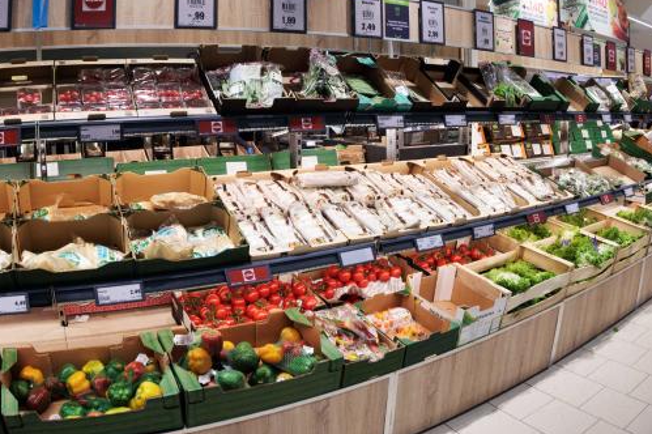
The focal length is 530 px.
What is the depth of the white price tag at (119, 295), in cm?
208.0
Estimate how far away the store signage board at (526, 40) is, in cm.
443.0
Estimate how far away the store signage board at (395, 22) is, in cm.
341.0
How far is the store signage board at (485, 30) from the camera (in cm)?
398.4
